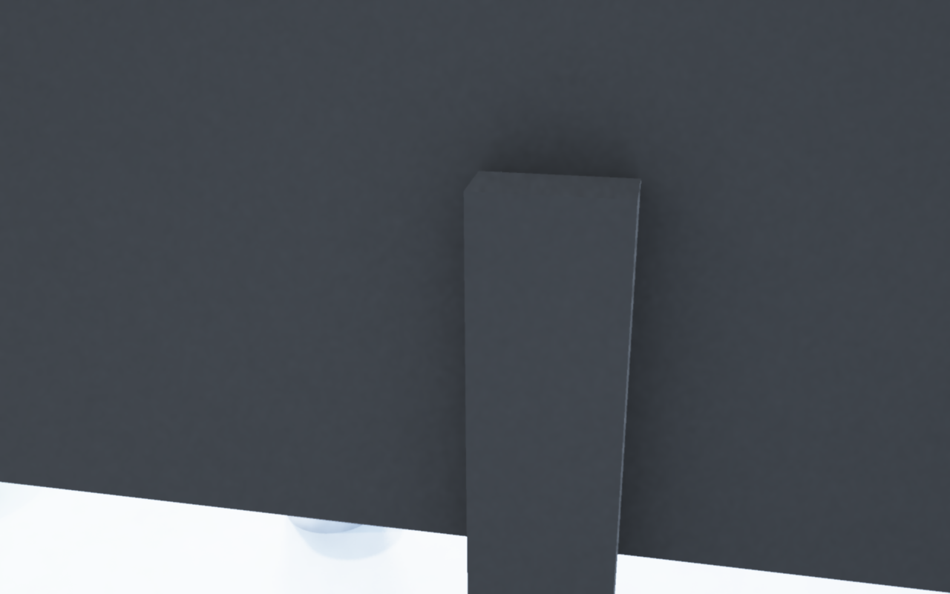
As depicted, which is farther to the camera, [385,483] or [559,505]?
[385,483]

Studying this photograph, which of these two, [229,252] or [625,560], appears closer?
[229,252]

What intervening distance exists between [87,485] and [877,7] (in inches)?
14.13

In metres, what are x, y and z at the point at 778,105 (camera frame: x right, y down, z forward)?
(0.096, -0.060, 0.311)

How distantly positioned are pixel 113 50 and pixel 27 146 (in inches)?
2.17

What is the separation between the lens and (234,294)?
0.375 metres

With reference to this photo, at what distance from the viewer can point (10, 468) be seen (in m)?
0.431

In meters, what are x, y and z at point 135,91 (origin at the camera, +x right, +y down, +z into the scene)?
(-0.122, -0.074, 0.352)

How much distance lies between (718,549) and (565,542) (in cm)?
6.4

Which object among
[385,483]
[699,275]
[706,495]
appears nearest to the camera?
[699,275]

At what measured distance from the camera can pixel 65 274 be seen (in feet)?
1.270

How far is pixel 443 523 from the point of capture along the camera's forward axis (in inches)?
15.61

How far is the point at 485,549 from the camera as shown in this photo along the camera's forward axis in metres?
0.365

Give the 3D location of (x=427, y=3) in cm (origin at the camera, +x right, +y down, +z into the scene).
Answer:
(-1.6, -9.6, 32.0)

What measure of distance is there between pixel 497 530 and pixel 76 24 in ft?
0.772

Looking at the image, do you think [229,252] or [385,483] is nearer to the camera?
[229,252]

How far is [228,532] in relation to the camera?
612 mm

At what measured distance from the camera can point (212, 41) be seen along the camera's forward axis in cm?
33.9

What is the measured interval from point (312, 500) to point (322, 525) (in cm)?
21.3

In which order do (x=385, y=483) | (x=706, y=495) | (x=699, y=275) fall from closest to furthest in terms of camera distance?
(x=699, y=275), (x=706, y=495), (x=385, y=483)

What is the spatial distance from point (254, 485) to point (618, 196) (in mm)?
202

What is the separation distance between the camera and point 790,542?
36.9 cm

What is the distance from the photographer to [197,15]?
1.105 ft
